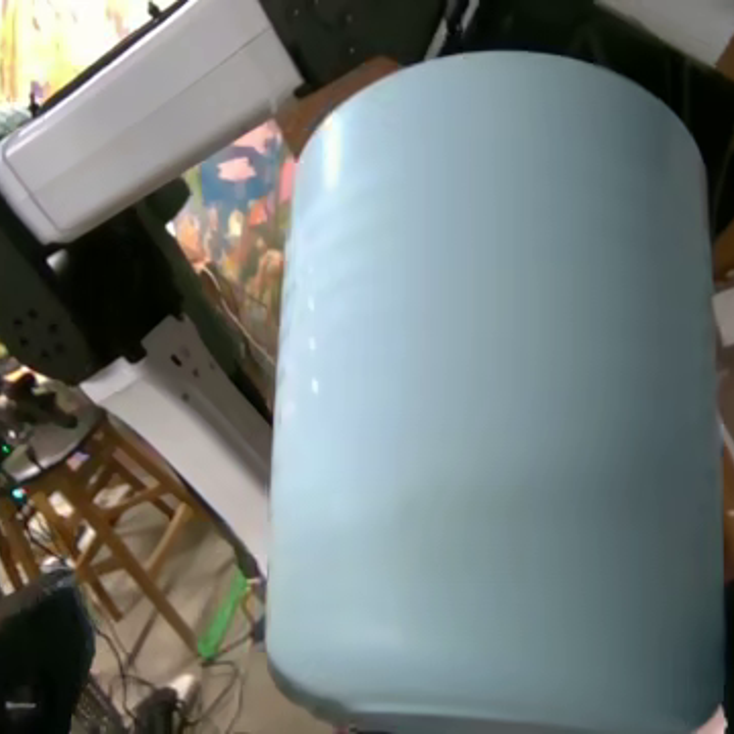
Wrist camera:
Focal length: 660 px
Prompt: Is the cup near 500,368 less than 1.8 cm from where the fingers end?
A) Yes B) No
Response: B

